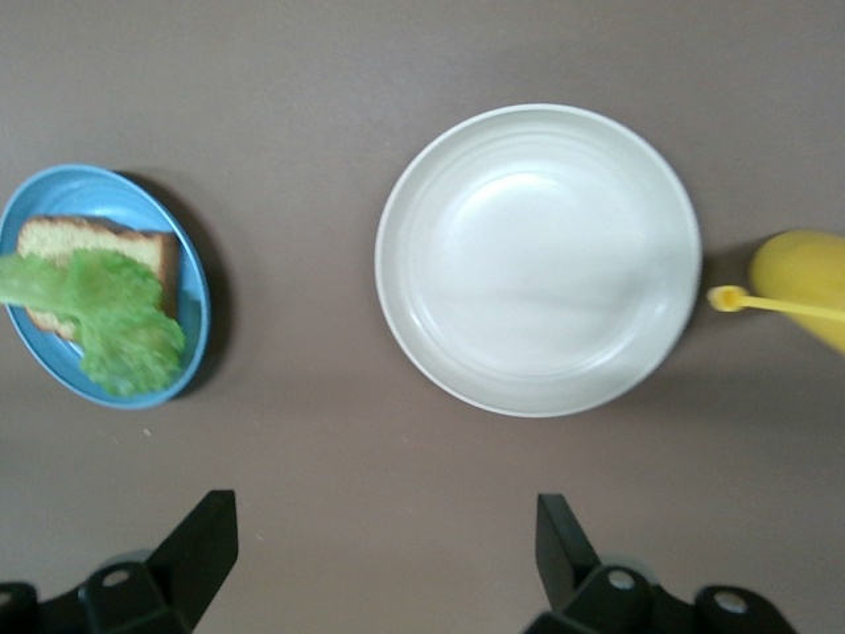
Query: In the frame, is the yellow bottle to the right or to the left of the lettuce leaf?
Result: right
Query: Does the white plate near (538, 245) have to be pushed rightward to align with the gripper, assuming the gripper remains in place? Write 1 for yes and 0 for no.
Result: 0
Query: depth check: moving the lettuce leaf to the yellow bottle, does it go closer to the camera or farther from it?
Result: closer
